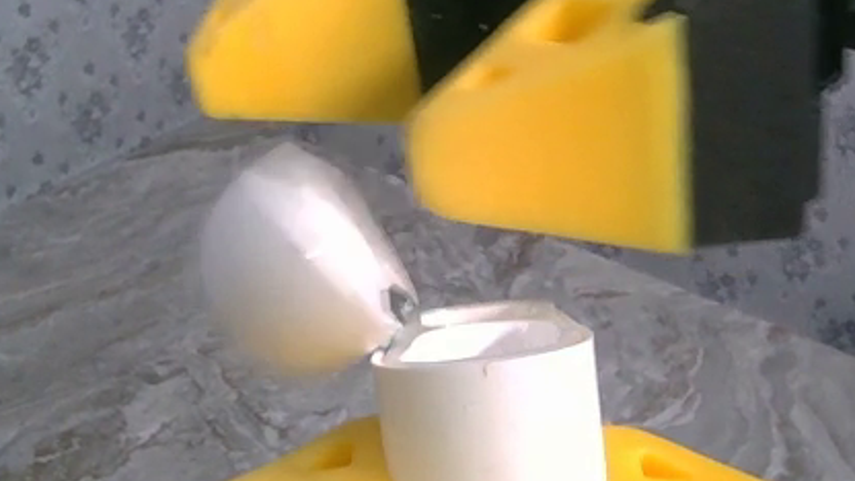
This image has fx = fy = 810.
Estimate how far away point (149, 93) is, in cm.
76.7
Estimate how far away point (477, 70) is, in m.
0.112
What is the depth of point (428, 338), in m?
0.076
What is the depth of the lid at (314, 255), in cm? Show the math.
Real size: about 1.7 cm
Edge pixels: (217, 315), (373, 220)
Size in pixels = sqrt((373 - 217)^2 + (315 - 220)^2) = 183 px
Distance = focal length * real size / size in pixels = 810 * 1.7 / 183 = 7.5 cm
